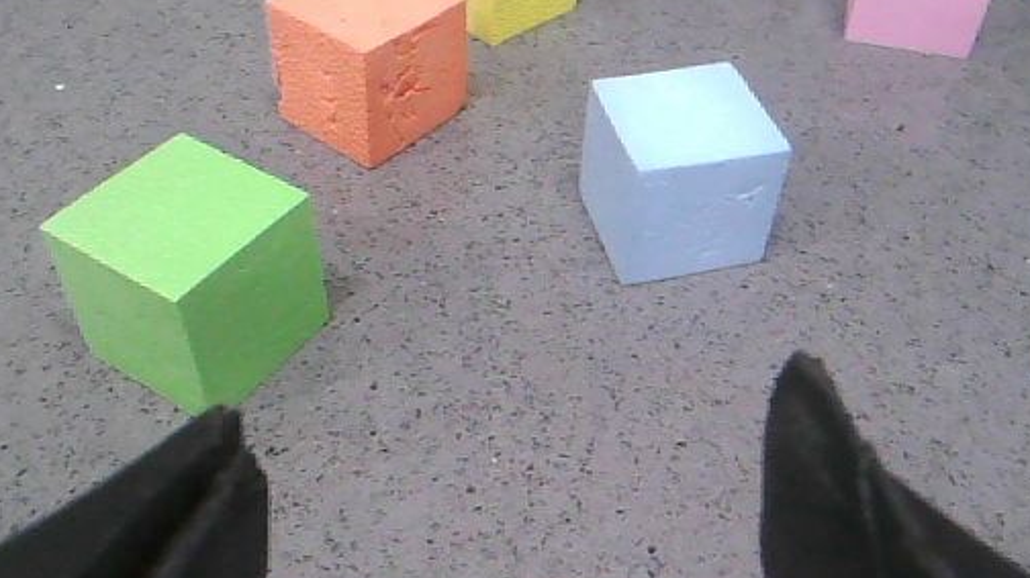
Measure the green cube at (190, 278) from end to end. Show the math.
True span ≈ 9.4 cm
Edges: (89, 346), (309, 200)
Span in pixels = √((309 - 89)² + (346 - 200)²) = 264 px
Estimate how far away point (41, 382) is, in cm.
34.9
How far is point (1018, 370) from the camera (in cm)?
36.7
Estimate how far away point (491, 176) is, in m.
0.437
